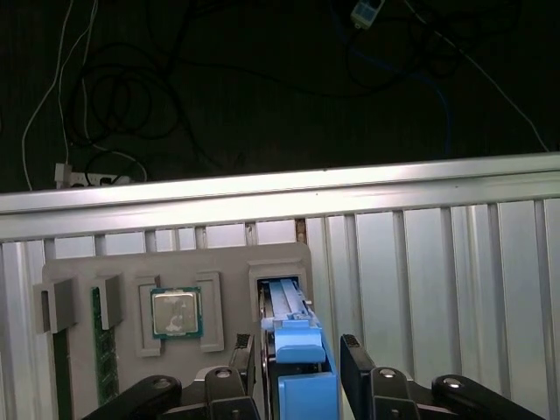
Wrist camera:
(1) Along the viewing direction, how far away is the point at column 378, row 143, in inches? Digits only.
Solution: 44.2
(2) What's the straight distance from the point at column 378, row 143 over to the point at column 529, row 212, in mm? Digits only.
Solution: 876
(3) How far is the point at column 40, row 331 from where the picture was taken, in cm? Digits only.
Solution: 24.0
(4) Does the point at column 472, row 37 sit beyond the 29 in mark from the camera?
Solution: Yes.
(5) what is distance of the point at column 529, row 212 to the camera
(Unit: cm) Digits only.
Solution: 28.5
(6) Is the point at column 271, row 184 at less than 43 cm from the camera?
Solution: Yes.
